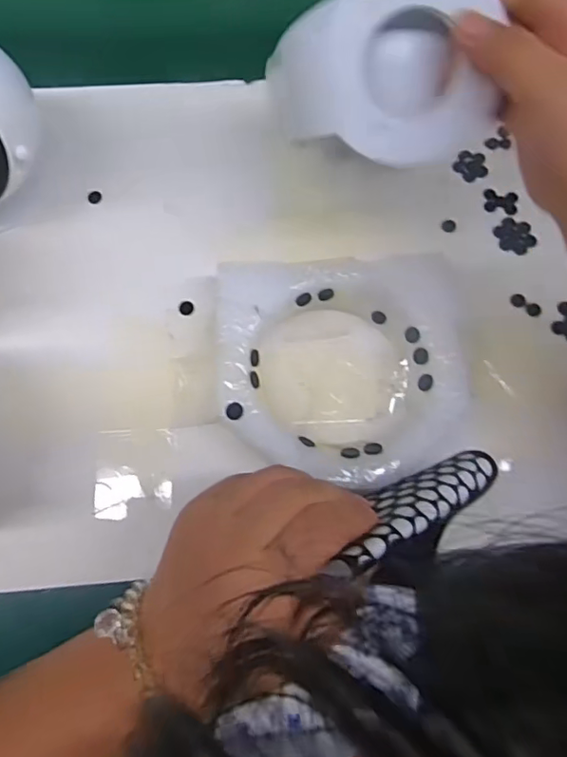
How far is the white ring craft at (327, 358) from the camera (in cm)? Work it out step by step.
Edge pixels: (217, 373), (468, 373)
Real size ~ 15.4 cm
Size in pixels = 468 - 217 = 251 px
Focal length ~ 540 px
Depth = focal length * real size / size in pixels = 540 * 15.4 / 251 = 33.1 cm
